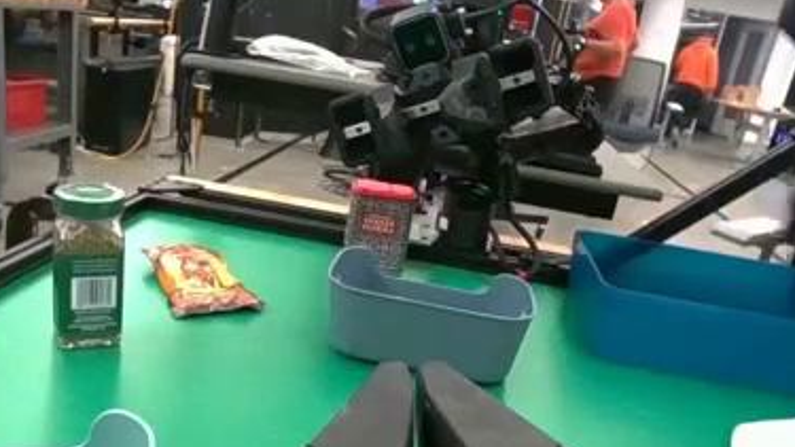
### is the jar at pixel x=87, y=202 thinner than 10 centimeters across
Write 1 for yes and 0 for no.
1

### What distance is the jar at pixel x=87, y=202 from the camera at? Measure in centimetres. Tell me briefly.
45 centimeters or so.

### If you measured the jar at pixel x=87, y=202 with a tape, what would you get along its longest side? Measure in centimetres. Tell me briefly.
Around 11 centimeters long.

